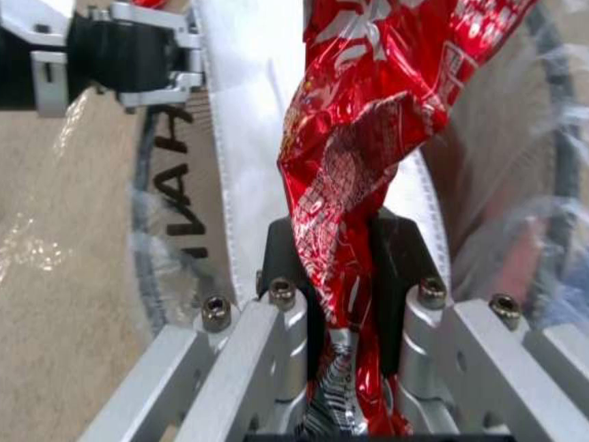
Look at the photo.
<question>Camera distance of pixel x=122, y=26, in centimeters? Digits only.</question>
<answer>16.9</answer>
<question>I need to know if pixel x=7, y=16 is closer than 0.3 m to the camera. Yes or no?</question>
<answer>yes</answer>
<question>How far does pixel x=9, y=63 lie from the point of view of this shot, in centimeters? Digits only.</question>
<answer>15.5</answer>
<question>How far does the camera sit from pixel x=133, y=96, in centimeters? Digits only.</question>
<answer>18.3</answer>
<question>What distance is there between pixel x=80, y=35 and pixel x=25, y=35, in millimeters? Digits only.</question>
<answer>21</answer>
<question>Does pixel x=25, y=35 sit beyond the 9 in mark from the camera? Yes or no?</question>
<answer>no</answer>
